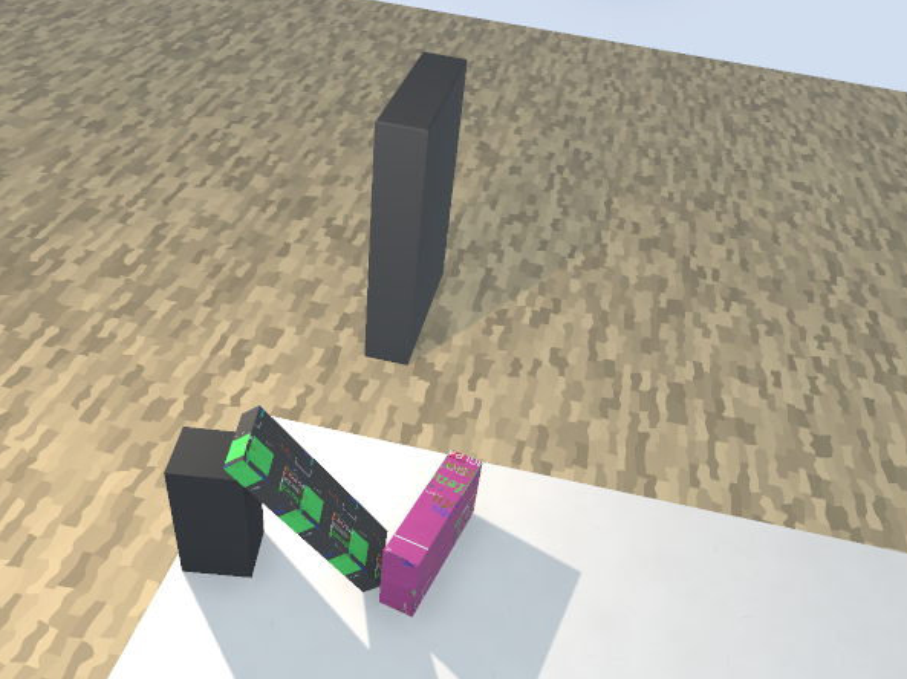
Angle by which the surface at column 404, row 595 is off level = 90°
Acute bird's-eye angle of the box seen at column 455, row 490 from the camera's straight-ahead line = 20°
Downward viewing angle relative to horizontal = 37°
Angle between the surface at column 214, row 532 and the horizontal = 90°
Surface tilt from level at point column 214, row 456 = 0°
